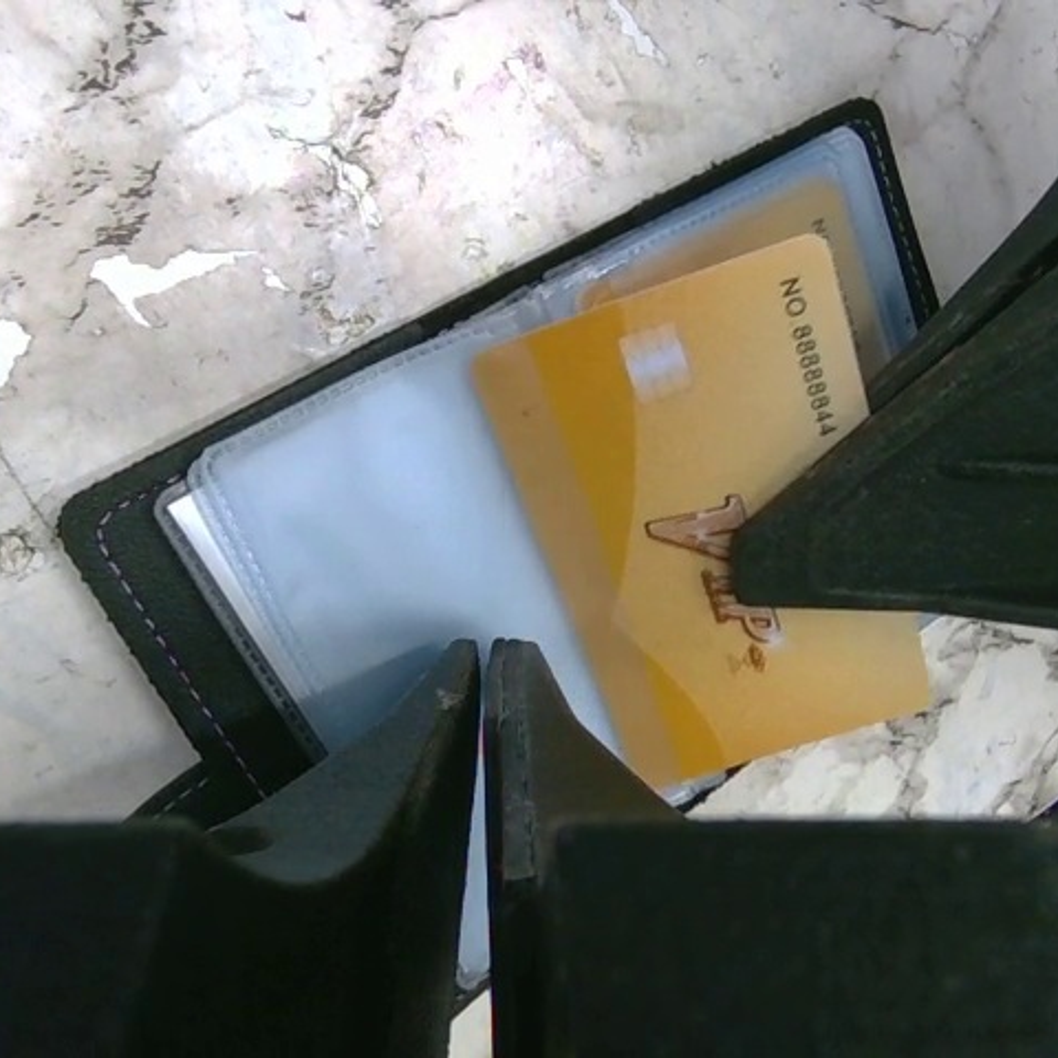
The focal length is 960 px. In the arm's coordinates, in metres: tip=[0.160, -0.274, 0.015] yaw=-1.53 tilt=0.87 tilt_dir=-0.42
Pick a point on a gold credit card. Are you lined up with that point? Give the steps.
Gold credit card: at (691, 474)
Where the gripper would land, going straight down: (462, 649)
Error right in the picture ≈ 0.029 m
Error up in the picture ≈ 0.029 m
Picture right, in the arm's axes = (cos(yaw), sin(yaw)) = (cos(-1.53), sin(-1.53)) = (0.041, -0.999)
Picture up, in the arm's axes = (-sin(yaw), cos(yaw)) = (0.999, 0.041)
Move = error right × picture right + error up × picture up = 0.029 × (0.041, -0.999) + 0.029 × (0.999, 0.041) = (0.030, -0.028) m
Goal = tip + move = (0.160, -0.274) + (0.030, -0.028) = (0.190, -0.302) m
Length of the move = √(0.030² + (-0.028)²) = 0.041 m
Lined up (within 0.02 m)? 0.041 ≥ 0.02, so no
